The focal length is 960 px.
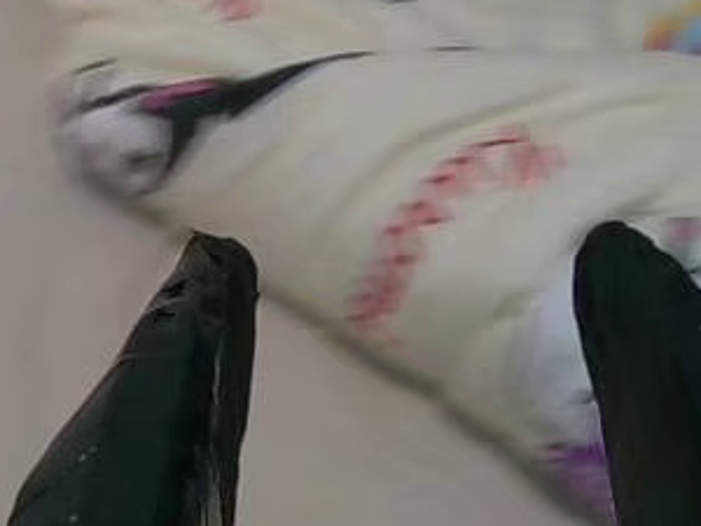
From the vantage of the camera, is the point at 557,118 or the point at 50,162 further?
the point at 50,162

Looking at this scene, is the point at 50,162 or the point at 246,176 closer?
the point at 246,176

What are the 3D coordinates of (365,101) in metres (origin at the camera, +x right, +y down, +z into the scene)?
(0.008, -0.085, 0.496)

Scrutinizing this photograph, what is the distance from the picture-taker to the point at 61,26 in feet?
2.203

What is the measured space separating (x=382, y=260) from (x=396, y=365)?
69 mm

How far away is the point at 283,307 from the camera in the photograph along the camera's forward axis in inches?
22.07

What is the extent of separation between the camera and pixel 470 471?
0.489m

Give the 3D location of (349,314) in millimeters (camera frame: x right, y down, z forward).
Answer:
(-1, 26, 502)

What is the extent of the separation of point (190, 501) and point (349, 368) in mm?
462

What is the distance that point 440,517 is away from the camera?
1.557ft

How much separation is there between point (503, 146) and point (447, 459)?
16.1 centimetres

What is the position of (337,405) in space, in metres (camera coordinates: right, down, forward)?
(-0.007, 0.075, 0.517)

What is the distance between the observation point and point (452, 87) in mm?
498

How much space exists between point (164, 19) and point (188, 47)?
39mm

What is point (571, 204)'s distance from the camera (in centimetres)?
44.3

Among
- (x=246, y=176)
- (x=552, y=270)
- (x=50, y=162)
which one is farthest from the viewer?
(x=50, y=162)

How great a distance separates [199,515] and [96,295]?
51.6 cm

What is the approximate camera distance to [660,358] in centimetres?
8.7

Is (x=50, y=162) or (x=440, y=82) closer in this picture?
(x=440, y=82)

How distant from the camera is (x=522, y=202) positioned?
17.74 inches

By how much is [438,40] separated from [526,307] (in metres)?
0.290

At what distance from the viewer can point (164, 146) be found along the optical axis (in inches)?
20.93

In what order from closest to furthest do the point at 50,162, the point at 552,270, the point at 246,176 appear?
1. the point at 552,270
2. the point at 246,176
3. the point at 50,162
